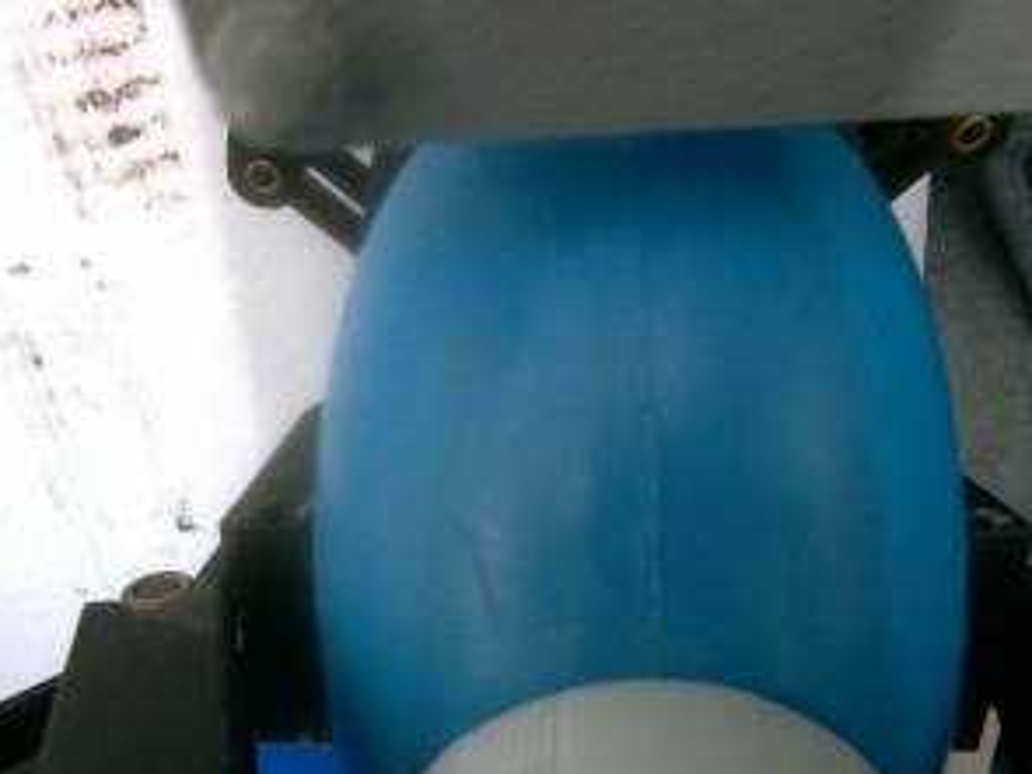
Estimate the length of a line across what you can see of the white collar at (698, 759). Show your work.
True span ≈ 3.3 cm
Edge pixels: (439, 759), (862, 759)
Span in pixels = 862 - 439 = 423 px
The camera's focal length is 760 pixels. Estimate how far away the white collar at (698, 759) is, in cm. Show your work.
Distance = focal length · true span / span in pixels = 760 · 3.3 / 423 = 5.9 cm
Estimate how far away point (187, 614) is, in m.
0.071
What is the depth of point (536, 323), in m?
0.065
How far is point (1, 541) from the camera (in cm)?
29.3
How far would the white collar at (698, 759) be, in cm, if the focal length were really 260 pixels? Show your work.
Distance = focal length · true span / span in pixels = 260 · 3.3 / 423 = 2.0 cm
